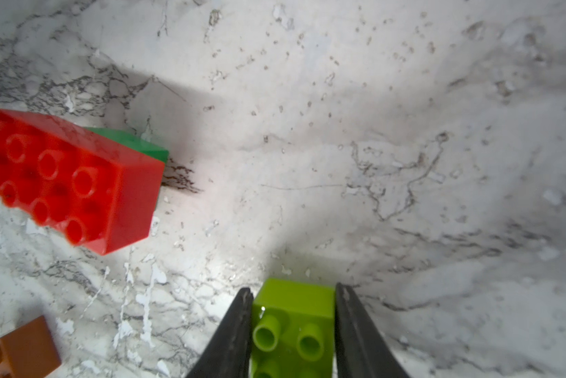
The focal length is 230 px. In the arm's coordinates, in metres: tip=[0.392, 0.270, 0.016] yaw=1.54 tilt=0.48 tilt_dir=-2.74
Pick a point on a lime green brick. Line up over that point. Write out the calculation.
Lime green brick: pixel (293, 314)
Going straight down, the gripper lands at: (290, 302)
Error right in the picture ~ 0.004 m
Error up in the picture ~ 0.006 m, ignoring height (the point only appears below the landing spot because of the viewpoint)
Picture right, in the arm's axes = (cos(yaw), sin(yaw)) = (cos(1.54), sin(1.54)) = (0.031, 1.000)
Picture up, in the arm's axes = (-sin(yaw), cos(yaw)) = (-1.000, 0.031)
Move = error right * picture right + error up * picture up = 0.004 * (0.031, 1.000) + 0.006 * (-1.000, 0.031) = (-0.006, 0.004) m
New position = tip + move = (0.392, 0.270) + (-0.006, 0.004) = (0.386, 0.274) m
Distance to move = sqrt((-0.006)**2 + 0.004**2) = 0.007 m
Lined up before moving (within 0.02 m)? 0.007 < 0.02, so yes
